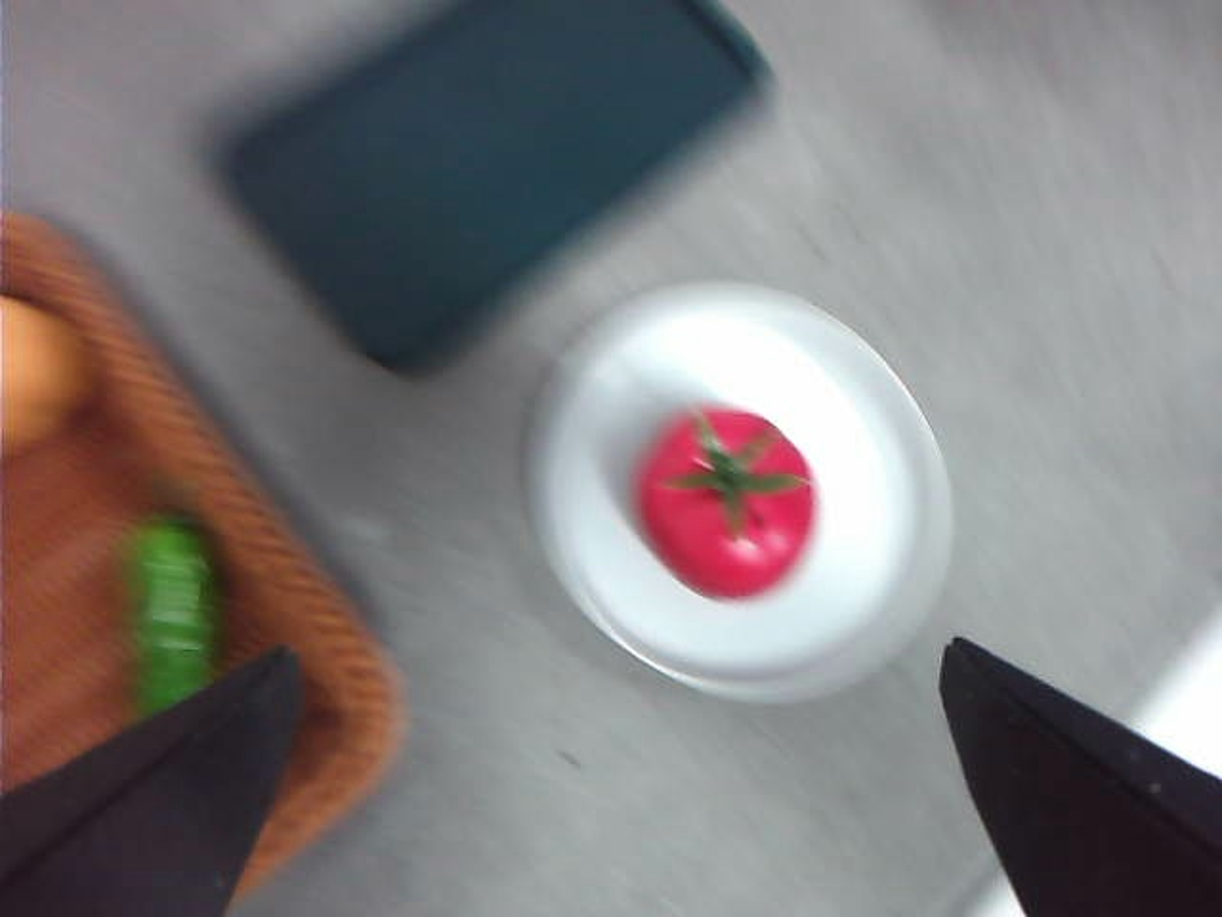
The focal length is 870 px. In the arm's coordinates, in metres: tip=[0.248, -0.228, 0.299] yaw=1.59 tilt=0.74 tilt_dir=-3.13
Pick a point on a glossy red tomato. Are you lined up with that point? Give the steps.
Glossy red tomato: at (722, 482)
Where the gripper would land if lowered straight down: (622, 764)
Gap right in the image ≈ 0.040 m
Gap up in the image ≈ 0.104 m
Image right, in the arm's axes = (cos(yaw), sin(yaw)) = (cos(1.59), sin(1.59)) = (-0.019, 1.000)
Image up, in the arm's axes = (-sin(yaw), cos(yaw)) = (-1.000, -0.019)
Move = gap right * image right + gap up * image up = 0.040 * (-0.019, 1.000) + 0.104 * (-1.000, -0.019) = (-0.105, 0.038) m
New position = tip + move = (0.248, -0.228) + (-0.105, 0.038) = (0.143, -0.190) m
Length of the move = sqrt((-0.105)^2 + 0.038^2) = 0.112 m
Lined up (within 0.02 m)? 0.112 >= 0.02, so no
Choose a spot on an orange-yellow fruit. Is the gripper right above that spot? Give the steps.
Orange-yellow fruit: at (44, 386)
Where the gripper would land if lowered straight down: (622, 764)
Gap right in the image ≈ -0.243 m
Gap up in the image ≈ 0.149 m
Image right, in the arm's axes = (cos(yaw), sin(yaw)) = (cos(1.59), sin(1.59)) = (-0.019, 1.000)
Image up, in the arm's axes = (-sin(yaw), cos(yaw)) = (-1.000, -0.019)
Move = gap right * image right + gap up * image up = -0.243 * (-0.019, 1.000) + 0.149 * (-1.000, -0.019) = (-0.144, -0.246) m
New position = tip + move = (0.248, -0.228) + (-0.144, -0.246) = (0.104, -0.474) m
Length of the move = sqrt((-0.144)^2 + (-0.246)^2) = 0.285 m
Lined up (within 0.02 m)? 0.285 >= 0.02, so no
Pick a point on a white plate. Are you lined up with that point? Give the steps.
White plate: at (753, 348)
Where the gripper would land if lowered straight down: (622, 764)
Gap right in the image ≈ 0.066 m
Gap up in the image ≈ 0.197 m
Image right, in the arm's axes = (cos(yaw), sin(yaw)) = (cos(1.59), sin(1.59)) = (-0.019, 1.000)
Image up, in the arm's axes = (-sin(yaw), cos(yaw)) = (-1.000, -0.019)
Move = gap right * image right + gap up * image up = 0.066 * (-0.019, 1.000) + 0.197 * (-1.000, -0.019) = (-0.198, 0.062) m
New position = tip + move = (0.248, -0.228) + (-0.198, 0.062) = (0.050, -0.166) m
Length of the move = sqrt((-0.198)^2 + 0.062^2) = 0.207 m
Lined up (within 0.02 m)? 0.207 >= 0.02, so no
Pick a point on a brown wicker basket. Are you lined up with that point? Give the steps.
Brown wicker basket: at (79, 491)
Where the gripper would land if lowered straight down: (622, 764)
Gap right in the image ≈ -0.245 m
Gap up in the image ≈ 0.116 m
Image right, in the arm's axes = (cos(yaw), sin(yaw)) = (cos(1.59), sin(1.59)) = (-0.019, 1.000)
Image up, in the arm's axes = (-sin(yaw), cos(yaw)) = (-1.000, -0.019)
Move = gap right * image right + gap up * image up = -0.245 * (-0.019, 1.000) + 0.116 * (-1.000, -0.019) = (-0.111, -0.247) m
New position = tip + move = (0.248, -0.228) + (-0.111, -0.247) = (0.137, -0.475) m
Length of the move = sqrt((-0.111)^2 + (-0.247)^2) = 0.271 m
Lined up (within 0.02 m)? 0.271 >= 0.02, so no
